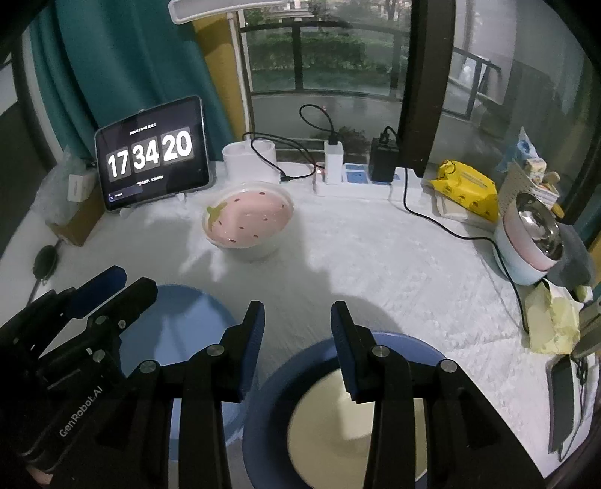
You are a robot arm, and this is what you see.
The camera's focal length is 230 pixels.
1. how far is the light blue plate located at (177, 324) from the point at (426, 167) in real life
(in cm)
The distance is about 59.3 centimeters.
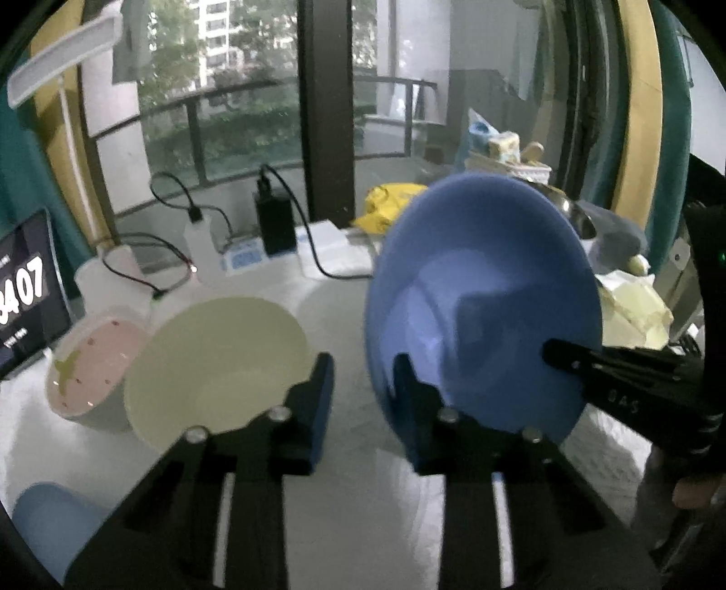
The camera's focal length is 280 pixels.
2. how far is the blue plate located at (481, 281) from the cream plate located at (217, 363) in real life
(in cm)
The distance is about 20.3 centimeters.
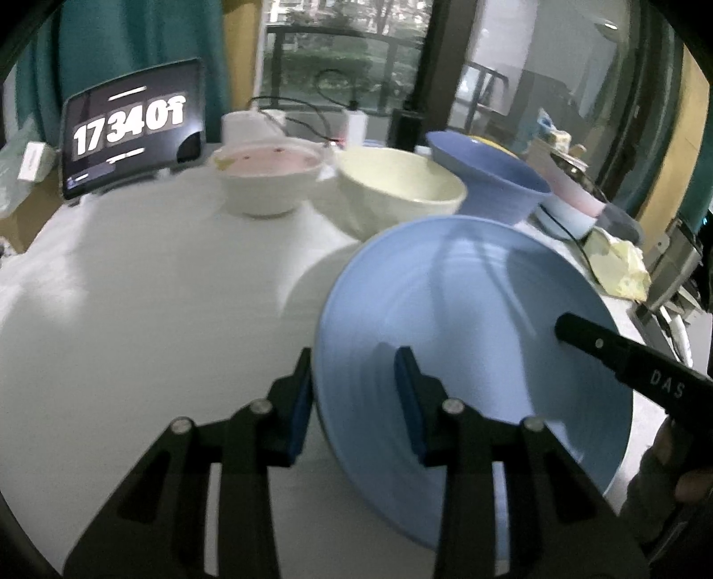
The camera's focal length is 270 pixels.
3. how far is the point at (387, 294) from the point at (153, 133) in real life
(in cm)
The distance is about 38.6 centimeters.
